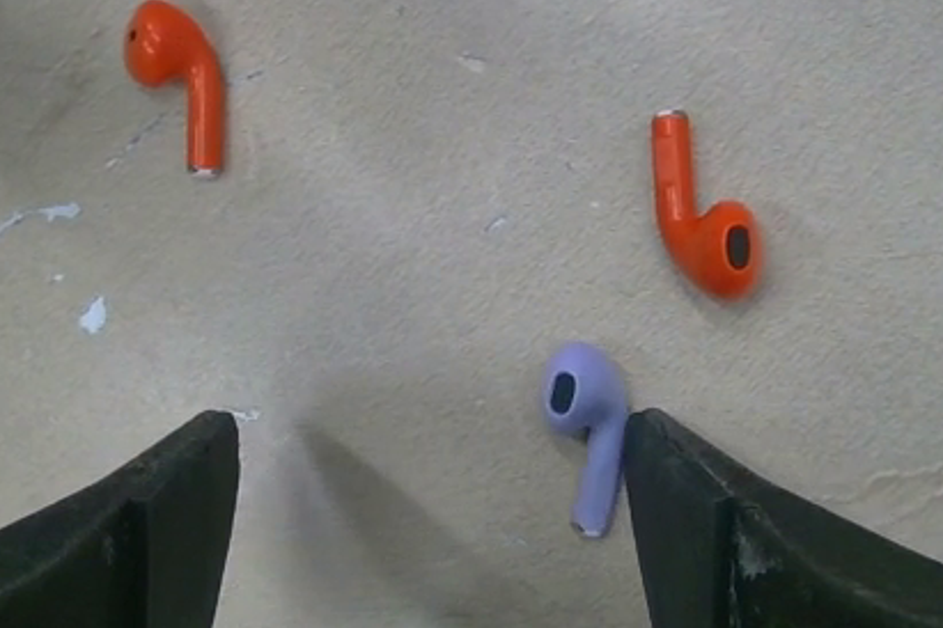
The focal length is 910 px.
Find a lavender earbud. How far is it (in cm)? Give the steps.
Pixel: (583, 379)
Edges: (578, 342), (600, 535)
Span in pixels = √((600 − 578)² + (535 − 342)²) = 194 px
True span ≈ 3.3 cm
Distance from the camera = focal length × true span ÷ span in pixels = 910 × 3.3 ÷ 194 = 15.5 cm
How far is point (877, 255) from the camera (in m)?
0.144
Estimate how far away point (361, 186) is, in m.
0.163
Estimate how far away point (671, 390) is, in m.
0.152
